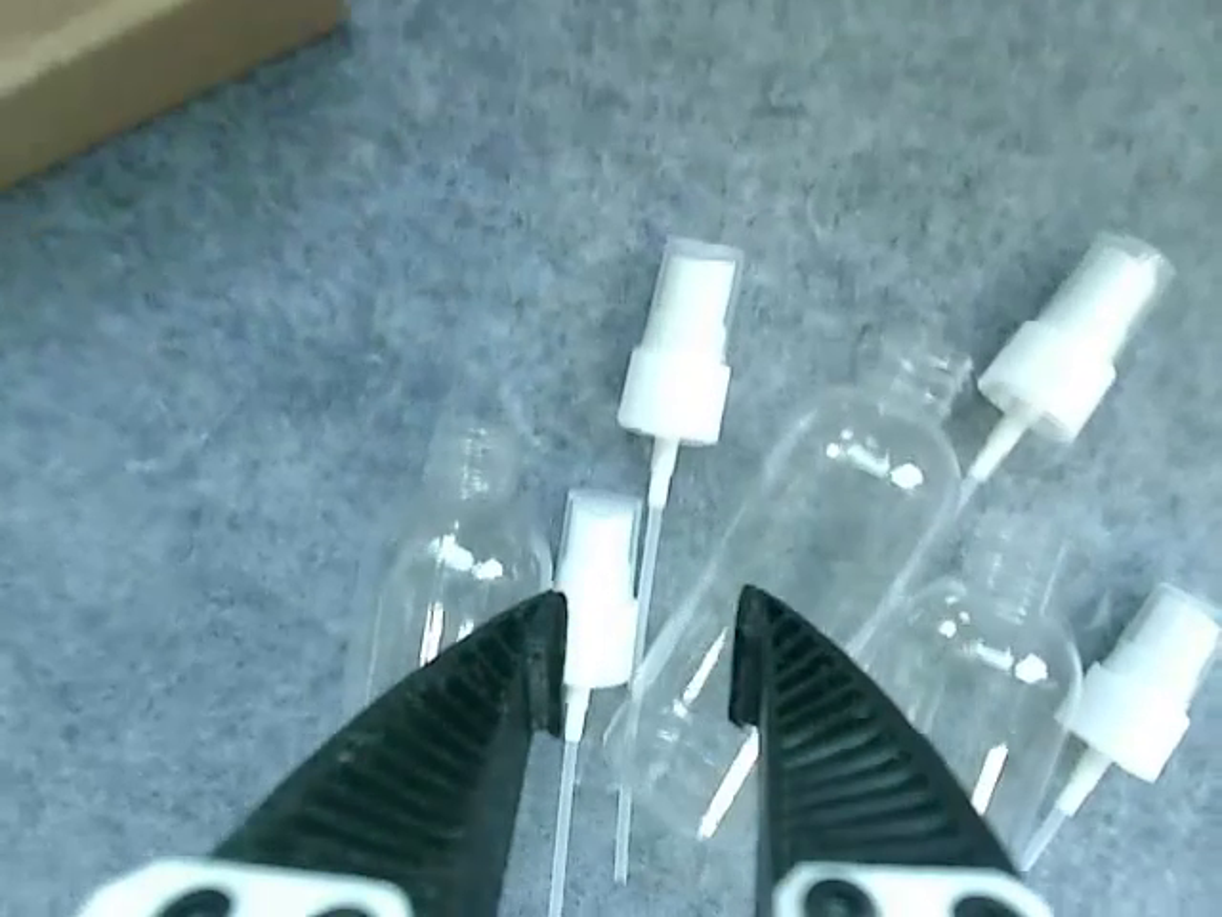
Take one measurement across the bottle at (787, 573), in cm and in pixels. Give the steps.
Physical size: about 4.1 cm
Endpoints: (724, 534), (866, 622)
Size in pixels = sqrt((866 - 724)^2 + (622 - 534)^2) = 167 px
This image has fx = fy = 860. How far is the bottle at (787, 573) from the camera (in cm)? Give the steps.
Distance = focal length * physical size / size in pixels = 860 * 4.1 / 167 = 21.1 cm
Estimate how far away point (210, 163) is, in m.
0.197
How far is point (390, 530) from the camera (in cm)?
20.7
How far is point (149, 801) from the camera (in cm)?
21.6
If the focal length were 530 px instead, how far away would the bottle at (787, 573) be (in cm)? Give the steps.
Distance = focal length * physical size / size in pixels = 530 * 4.1 / 167 = 13.0 cm
